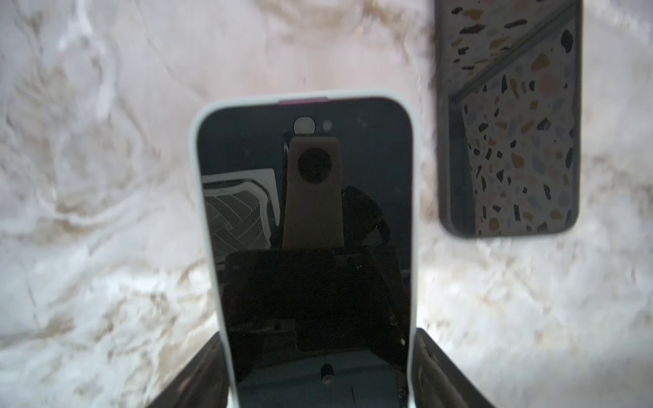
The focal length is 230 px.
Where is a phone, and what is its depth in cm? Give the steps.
Position in the image: (508, 55)
Edges: (437, 118), (580, 118)
Span in the image = 580 - 437 = 143 px
Physical span ≈ 7.6 cm
Depth = focal length × physical span / span in the image = 230 × 7.6 / 143 = 12.2 cm
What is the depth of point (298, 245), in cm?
8.1
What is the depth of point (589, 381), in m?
0.142
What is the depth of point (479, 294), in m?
0.142
